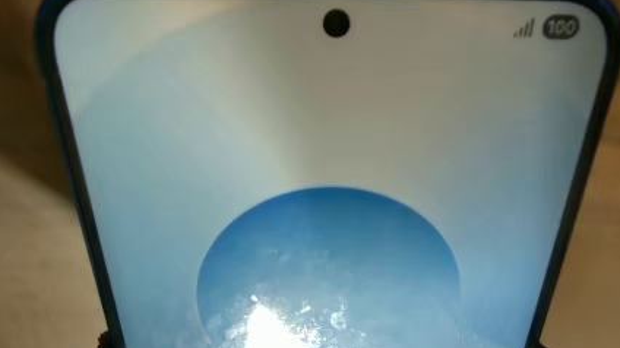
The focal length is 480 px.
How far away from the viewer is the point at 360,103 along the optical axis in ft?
0.20

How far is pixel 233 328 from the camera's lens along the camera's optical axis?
75mm

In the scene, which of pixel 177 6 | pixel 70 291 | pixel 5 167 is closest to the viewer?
pixel 177 6

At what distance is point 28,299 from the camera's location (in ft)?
0.34

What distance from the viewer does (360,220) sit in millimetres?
68

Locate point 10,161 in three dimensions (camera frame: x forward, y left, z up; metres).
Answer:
(0.080, 0.049, 0.002)

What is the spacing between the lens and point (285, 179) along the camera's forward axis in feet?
0.22

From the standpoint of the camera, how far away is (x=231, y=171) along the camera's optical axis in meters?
0.07

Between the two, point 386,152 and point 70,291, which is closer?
point 386,152

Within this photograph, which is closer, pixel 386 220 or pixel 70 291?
pixel 386 220

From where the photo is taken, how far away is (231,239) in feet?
0.23

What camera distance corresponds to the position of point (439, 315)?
0.07 meters

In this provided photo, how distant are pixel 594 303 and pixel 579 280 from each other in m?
0.02

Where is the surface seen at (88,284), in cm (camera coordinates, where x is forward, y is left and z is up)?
(10.3, 4.8, -2.4)

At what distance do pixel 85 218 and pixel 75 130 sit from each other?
0.01 metres

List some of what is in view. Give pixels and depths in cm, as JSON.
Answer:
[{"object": "phone", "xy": [326, 239], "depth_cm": 7.0}]

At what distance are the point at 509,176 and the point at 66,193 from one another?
2.94 inches

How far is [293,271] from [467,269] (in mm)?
27
